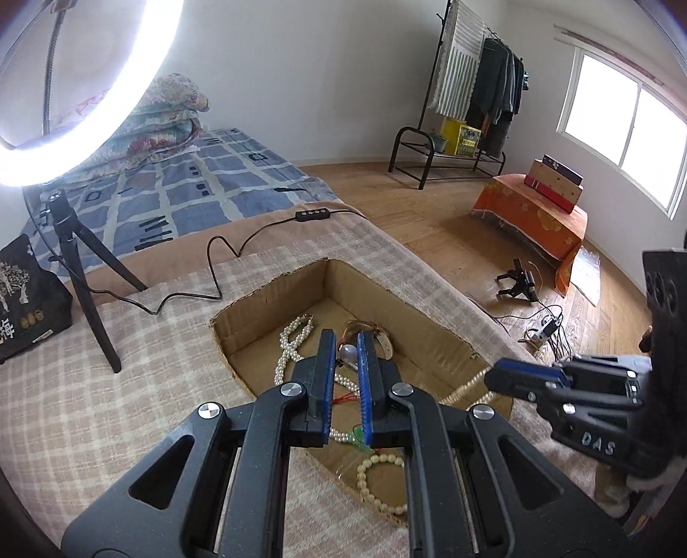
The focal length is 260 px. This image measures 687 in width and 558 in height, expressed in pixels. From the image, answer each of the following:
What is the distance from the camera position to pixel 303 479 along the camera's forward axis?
0.17 metres

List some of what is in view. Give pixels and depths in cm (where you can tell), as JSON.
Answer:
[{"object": "round grey pearl bead", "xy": [349, 354], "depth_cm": 27.1}, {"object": "cardboard box", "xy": [433, 344], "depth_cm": 26.4}, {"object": "plaid blanket", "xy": [86, 412]}]

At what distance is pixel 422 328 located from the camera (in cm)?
26.7

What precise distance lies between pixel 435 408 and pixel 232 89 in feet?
5.14

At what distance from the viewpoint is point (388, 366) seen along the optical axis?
94mm

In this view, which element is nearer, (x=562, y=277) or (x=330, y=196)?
(x=330, y=196)

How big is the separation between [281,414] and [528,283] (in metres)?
1.11

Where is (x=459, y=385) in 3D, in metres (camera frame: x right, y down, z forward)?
(0.126, 0.126, 0.251)

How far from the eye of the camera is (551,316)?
2.920 feet

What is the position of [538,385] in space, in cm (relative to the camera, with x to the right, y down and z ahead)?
(11.5, 6.8, 11.5)

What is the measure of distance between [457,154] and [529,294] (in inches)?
53.90

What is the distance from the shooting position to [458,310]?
353mm

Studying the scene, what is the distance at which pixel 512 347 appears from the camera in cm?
31.0

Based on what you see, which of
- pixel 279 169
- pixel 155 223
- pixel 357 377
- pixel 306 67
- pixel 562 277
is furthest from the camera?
pixel 306 67

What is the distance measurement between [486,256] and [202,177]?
1236mm

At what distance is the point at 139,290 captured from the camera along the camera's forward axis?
29.3 centimetres

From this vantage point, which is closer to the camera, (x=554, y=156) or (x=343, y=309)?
(x=343, y=309)

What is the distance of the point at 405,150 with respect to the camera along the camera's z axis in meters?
2.02
